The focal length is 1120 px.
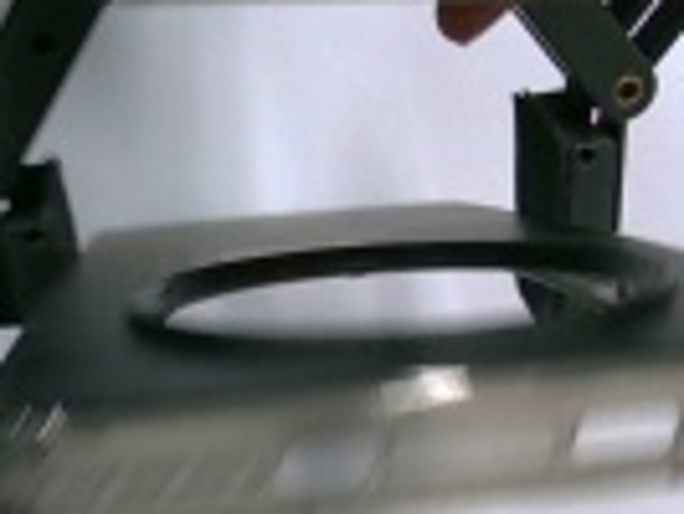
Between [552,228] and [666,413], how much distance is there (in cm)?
9.0

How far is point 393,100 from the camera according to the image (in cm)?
31.6

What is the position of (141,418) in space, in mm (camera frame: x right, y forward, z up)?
(-15, 83, -12)

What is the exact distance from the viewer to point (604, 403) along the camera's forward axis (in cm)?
8.8

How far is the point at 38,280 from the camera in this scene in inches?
6.80

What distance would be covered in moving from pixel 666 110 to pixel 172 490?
0.869 feet

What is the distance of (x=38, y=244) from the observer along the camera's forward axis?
0.566 feet

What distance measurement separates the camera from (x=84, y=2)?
0.159 metres

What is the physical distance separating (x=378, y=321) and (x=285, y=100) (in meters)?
0.073

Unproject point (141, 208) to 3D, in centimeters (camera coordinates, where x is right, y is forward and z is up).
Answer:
(-5.2, 29.1, 1.2)

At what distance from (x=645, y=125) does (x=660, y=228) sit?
0.115 ft

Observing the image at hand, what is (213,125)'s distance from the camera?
308 mm

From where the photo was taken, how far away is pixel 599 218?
18.3 centimetres

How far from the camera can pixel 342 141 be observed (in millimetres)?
307

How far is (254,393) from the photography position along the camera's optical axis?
8.6cm

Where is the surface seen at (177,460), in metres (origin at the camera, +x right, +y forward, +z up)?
(-0.012, 0.083, -0.015)

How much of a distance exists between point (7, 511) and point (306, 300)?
0.198 metres

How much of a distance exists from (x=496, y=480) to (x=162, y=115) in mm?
236
